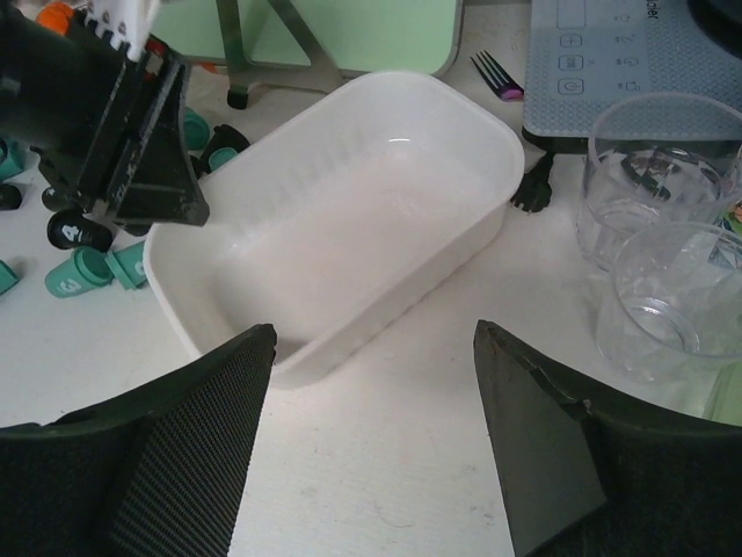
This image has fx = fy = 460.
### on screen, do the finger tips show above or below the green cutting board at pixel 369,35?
below

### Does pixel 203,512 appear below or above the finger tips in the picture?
below

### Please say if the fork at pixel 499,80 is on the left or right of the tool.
right

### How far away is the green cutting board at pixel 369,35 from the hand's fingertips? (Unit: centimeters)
29.7 cm

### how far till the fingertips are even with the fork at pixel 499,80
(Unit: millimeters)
320 mm

